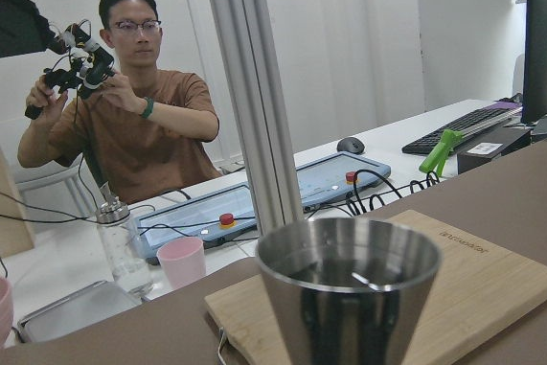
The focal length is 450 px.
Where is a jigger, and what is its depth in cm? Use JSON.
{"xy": [335, 268], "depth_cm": 18.5}
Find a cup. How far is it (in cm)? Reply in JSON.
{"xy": [179, 256], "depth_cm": 74.6}
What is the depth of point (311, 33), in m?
2.81
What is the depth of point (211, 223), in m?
0.94
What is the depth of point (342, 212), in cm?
94.1
